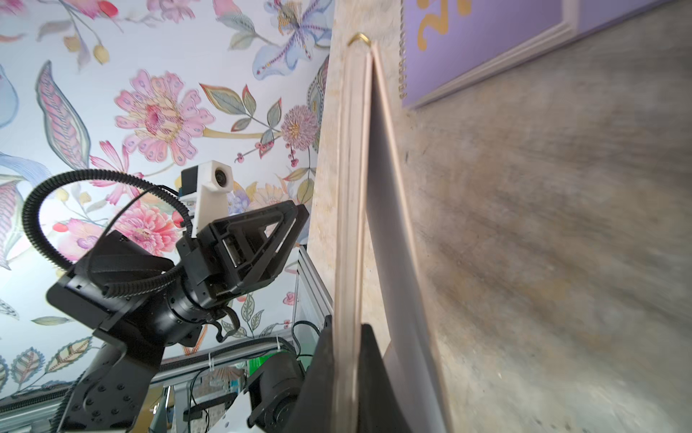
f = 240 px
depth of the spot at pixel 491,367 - 19.1 cm
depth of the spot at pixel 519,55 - 16.4 cm
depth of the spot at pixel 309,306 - 57.5 cm
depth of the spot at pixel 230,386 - 67.6 cm
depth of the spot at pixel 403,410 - 15.2 cm
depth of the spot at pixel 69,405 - 20.8 cm
